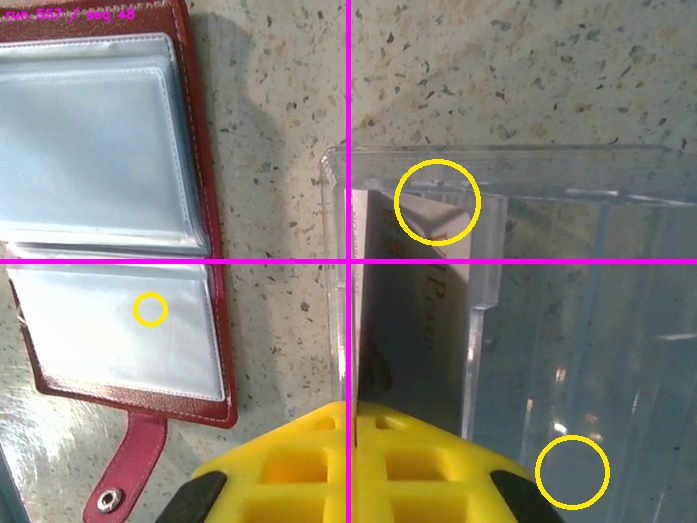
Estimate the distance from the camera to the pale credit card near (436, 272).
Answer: The camera is 0.093 m from the pale credit card near (436, 272).
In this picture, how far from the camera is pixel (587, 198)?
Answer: It's about 0.117 m away.
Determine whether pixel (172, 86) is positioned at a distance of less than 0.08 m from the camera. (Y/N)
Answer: N.
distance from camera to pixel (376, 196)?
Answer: That's 0.103 m.
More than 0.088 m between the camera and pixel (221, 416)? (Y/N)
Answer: Y.
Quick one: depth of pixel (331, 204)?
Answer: About 0.139 m from the camera.
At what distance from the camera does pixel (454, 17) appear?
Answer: I'd say 0.113 m.
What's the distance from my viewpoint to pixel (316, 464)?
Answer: About 0.071 m from the camera.
